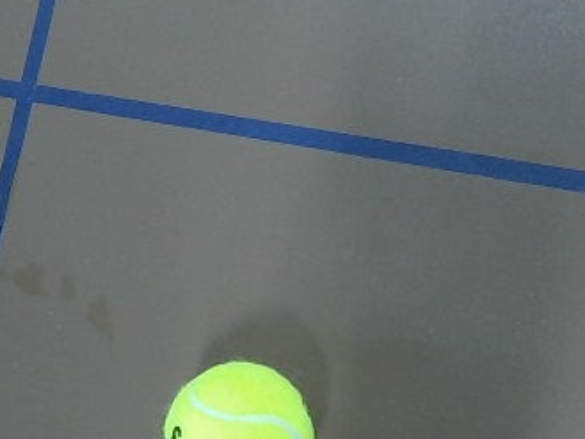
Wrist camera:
> From the camera's point of view, which is nearer: pixel (x=582, y=4) or pixel (x=86, y=68)?
pixel (x=582, y=4)
> quick q: pixel (x=333, y=41) under 30 inches from the cam? (Y/N)
Y
> Tell me the distance between the camera and pixel (x=66, y=287). [inches] Number only.
17.5
> For the log: distance between pixel (x=66, y=287) and pixel (x=333, y=41)? [inches] Number only.
7.6
> Can you measure pixel (x=86, y=68) to pixel (x=207, y=148)? [inches] Number only.
3.4
> Along the viewing direction, how far away is pixel (x=495, y=123)? [inches] Number only.
15.6
> how far away is pixel (x=125, y=205) from the camera in this shot
[inches] Number only.
17.3
> Where along the depth axis is pixel (x=207, y=148), counting from the camera? [inches] Number only.
17.0
